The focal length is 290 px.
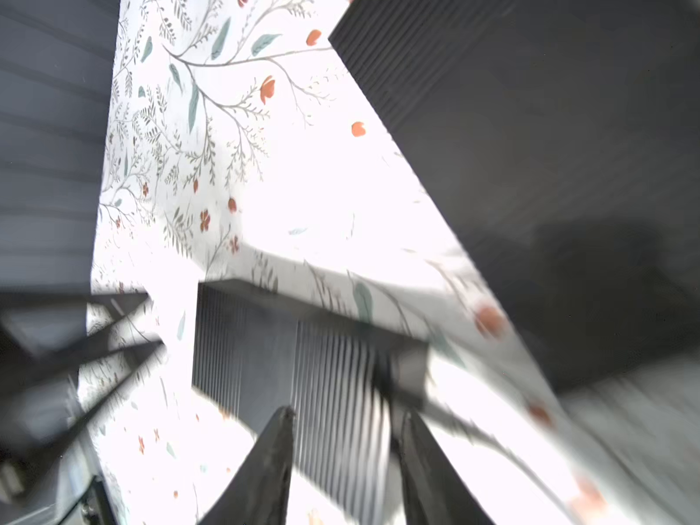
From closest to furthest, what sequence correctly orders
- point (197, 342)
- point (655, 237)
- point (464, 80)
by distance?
point (655, 237) → point (464, 80) → point (197, 342)

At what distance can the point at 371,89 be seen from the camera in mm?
105

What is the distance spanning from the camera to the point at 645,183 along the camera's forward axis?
64 mm

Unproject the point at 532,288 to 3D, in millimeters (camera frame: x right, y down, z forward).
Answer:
(47, 6, 77)

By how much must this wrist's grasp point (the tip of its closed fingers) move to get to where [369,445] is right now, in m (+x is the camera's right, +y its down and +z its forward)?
(0.009, 0.013, 0.012)

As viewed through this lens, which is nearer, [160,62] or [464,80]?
[464,80]

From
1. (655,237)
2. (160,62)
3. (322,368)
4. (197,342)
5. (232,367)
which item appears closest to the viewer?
(655,237)

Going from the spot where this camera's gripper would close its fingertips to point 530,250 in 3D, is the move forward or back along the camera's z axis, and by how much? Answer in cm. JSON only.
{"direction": "back", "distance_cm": 1.8}

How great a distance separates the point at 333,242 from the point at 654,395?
124mm

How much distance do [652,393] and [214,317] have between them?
18.5 centimetres

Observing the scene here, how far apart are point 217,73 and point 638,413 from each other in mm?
280

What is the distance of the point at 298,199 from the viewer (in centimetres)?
16.6

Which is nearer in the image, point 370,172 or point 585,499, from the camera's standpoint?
point 585,499

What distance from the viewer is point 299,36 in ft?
0.536

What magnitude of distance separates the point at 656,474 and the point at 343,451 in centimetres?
9.4

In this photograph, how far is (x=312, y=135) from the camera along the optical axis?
0.159m

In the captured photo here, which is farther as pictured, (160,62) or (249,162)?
(160,62)

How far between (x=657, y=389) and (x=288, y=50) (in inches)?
8.27

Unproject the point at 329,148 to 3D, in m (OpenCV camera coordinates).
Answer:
(-0.011, -0.056, 0.152)

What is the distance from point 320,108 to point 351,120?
0.023m

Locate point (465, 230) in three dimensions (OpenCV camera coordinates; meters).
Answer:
(0.034, -0.009, 0.087)

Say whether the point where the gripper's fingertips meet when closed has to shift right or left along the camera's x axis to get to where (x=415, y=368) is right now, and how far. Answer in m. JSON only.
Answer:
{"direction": "right", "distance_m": 0.027}

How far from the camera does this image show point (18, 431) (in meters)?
0.123

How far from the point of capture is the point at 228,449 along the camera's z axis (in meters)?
0.211

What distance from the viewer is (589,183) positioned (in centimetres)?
7.0

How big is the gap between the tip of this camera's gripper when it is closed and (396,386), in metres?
0.021

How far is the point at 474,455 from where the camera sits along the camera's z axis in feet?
0.367
